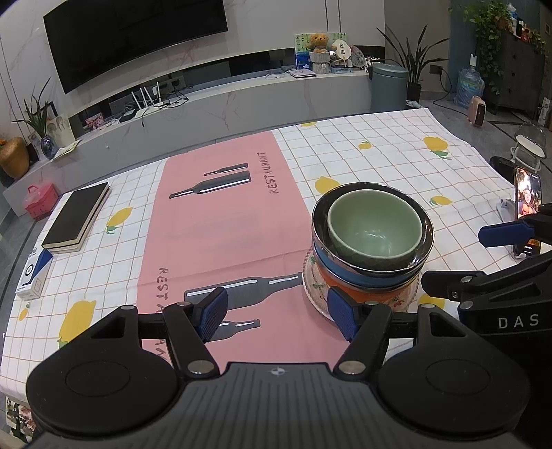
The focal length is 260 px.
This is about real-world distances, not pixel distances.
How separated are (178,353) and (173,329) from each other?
0.014 m

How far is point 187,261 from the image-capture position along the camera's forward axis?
386 millimetres

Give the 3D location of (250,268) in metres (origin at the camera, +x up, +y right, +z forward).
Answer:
(-0.054, -0.037, 0.365)

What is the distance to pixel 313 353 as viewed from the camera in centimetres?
27.0

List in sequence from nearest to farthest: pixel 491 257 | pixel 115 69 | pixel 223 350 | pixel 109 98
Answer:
pixel 223 350 < pixel 491 257 < pixel 115 69 < pixel 109 98

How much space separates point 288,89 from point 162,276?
1.465 m

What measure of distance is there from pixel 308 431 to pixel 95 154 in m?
1.929

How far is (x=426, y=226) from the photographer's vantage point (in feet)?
0.761

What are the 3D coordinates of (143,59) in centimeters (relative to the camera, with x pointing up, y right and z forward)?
(114.3, -89.0, 126.9)

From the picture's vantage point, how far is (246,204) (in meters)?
0.461

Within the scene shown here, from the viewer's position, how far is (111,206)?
1.722 ft

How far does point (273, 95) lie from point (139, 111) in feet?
2.973

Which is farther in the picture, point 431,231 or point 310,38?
point 310,38

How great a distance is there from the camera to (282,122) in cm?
159.7

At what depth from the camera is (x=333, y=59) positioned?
4.782ft

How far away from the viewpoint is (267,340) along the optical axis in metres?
0.288

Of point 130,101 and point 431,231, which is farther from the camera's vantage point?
point 130,101

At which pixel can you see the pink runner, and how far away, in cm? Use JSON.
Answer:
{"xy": [220, 235], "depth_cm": 41.6}
